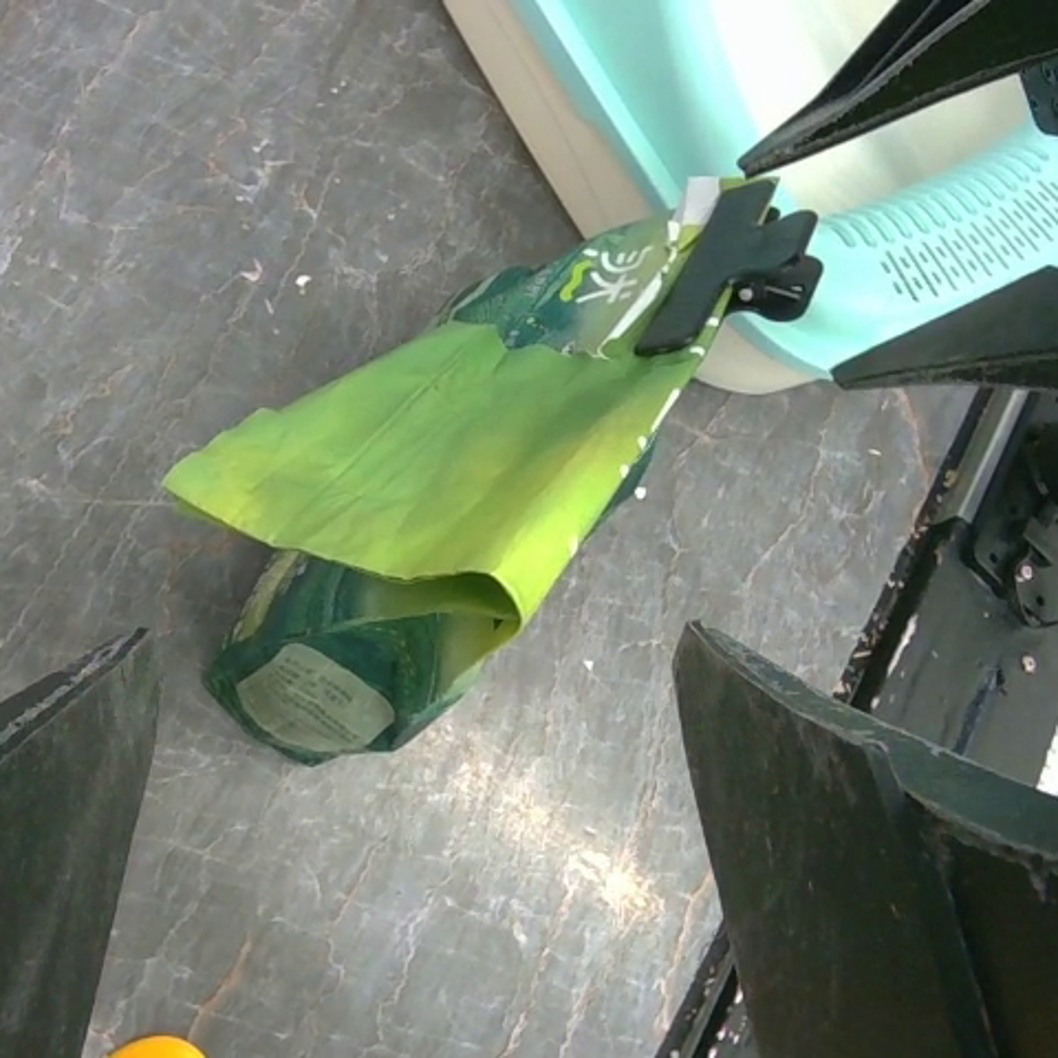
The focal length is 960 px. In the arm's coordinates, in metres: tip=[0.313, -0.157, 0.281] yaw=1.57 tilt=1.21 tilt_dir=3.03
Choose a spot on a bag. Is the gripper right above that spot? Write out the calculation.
Bag: at (428, 463)
Spot straight below the gripper: (235, 767)
Error right in the picture: about 0.030 m
Error up in the picture: about 0.071 m
Picture right, in the arm's axes = (cos(yaw), sin(yaw)) = (cos(1.57), sin(1.57)) = (0.001, 1.000)
Picture up, in the arm's axes = (-sin(yaw), cos(yaw)) = (-1.000, 0.001)
Move = error right * picture right + error up * picture up = 0.030 * (0.001, 1.000) + 0.071 * (-1.000, 0.001) = (-0.071, 0.030) m
New position = tip + move = (0.313, -0.157) + (-0.071, 0.030) = (0.242, -0.127) m
Distance to move = sqrt((-0.071)^2 + 0.030^2) = 0.077 m
Lined up (within 0.02 m)? 0.077 >= 0.02, so no
